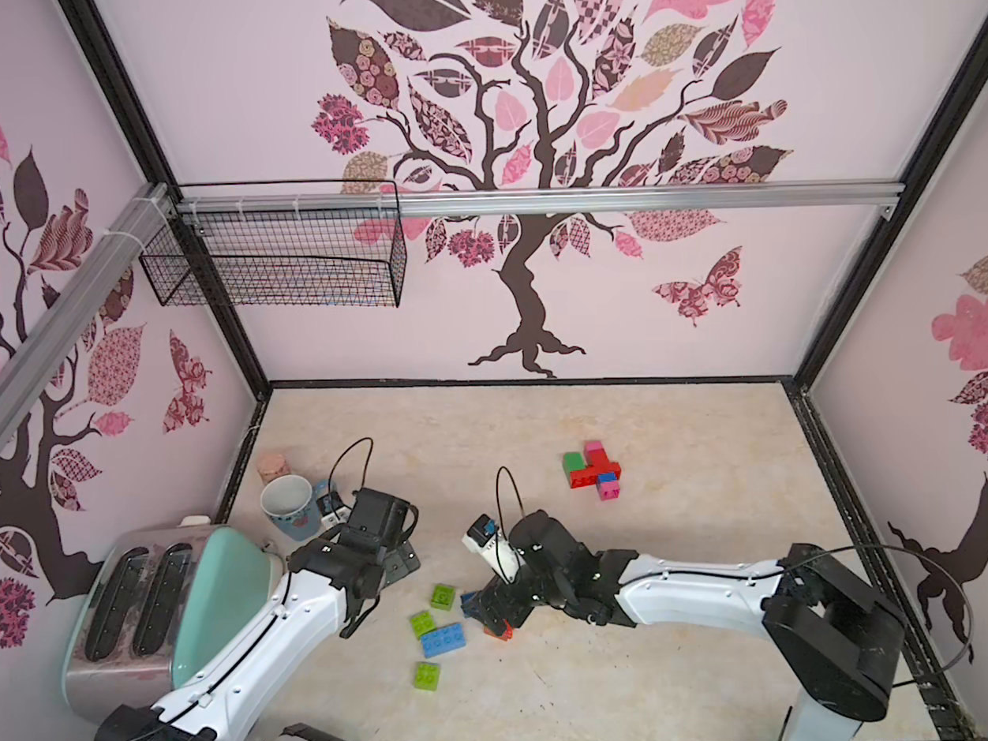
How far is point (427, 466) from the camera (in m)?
1.104
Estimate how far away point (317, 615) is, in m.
0.534
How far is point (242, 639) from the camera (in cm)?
49.1
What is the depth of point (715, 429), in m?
1.153
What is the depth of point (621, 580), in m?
0.632
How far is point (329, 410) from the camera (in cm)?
119.0
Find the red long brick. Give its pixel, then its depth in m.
(579, 478), 1.056 m
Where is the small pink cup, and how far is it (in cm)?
(271, 466), 95.6 cm
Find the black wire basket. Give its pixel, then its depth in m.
(203, 259), 1.000 m
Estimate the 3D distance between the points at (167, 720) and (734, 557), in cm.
84.8
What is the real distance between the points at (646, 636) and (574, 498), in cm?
27.1
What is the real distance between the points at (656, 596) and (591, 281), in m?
0.693
